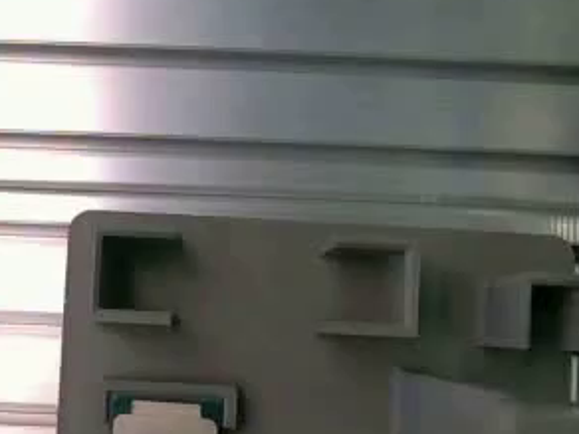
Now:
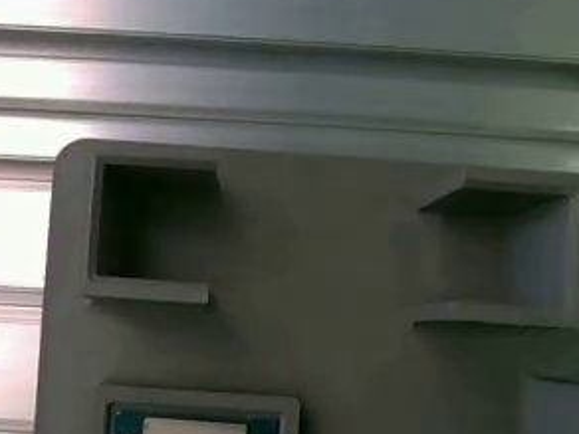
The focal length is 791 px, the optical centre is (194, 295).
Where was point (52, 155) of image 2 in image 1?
[67, 221]
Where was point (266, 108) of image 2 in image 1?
[215, 185]
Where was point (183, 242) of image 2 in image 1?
[158, 281]
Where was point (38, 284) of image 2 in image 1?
[58, 310]
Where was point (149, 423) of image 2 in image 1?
[135, 404]
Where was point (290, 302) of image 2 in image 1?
[232, 320]
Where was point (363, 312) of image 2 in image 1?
[283, 326]
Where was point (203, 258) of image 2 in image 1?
[172, 291]
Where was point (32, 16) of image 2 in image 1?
[51, 124]
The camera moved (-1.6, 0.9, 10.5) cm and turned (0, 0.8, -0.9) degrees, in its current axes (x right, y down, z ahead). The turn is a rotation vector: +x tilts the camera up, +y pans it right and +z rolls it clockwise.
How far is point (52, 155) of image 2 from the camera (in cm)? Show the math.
Same point in image 1: (67, 221)
Lens distortion: small
Without the rotation = (67, 221) rotated by (0, -0.8, 0.9) degrees = (57, 219)
Shift in y = 219 - 155 = 64 px
Pixels from centre = 219 - 295 = -76 px
Depth = (focal length * move down - pixels from centre * move ahead) / shift = (791 * 0.9 - (-76) * 10.5) / 64 = (711.9 - (-798)) / 64 = 1509.9 / 64 = 23.6 cm
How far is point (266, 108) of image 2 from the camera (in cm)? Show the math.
Same point in image 1: (215, 185)
Lens distortion: small
Without the rotation = (215, 185) rotated by (0, -0.8, 0.9) degrees = (206, 185)
Shift in y = 185 - 108 = 77 px
Pixels from centre = 185 - 295 = -110 px
Depth = (focal length * move down - pixels from centre * move ahead) / shift = (791 * 0.9 - (-110) * 10.5) / 77 = (711.9 - (-1155)) / 77 = 1866.9 / 77 = 24.2 cm
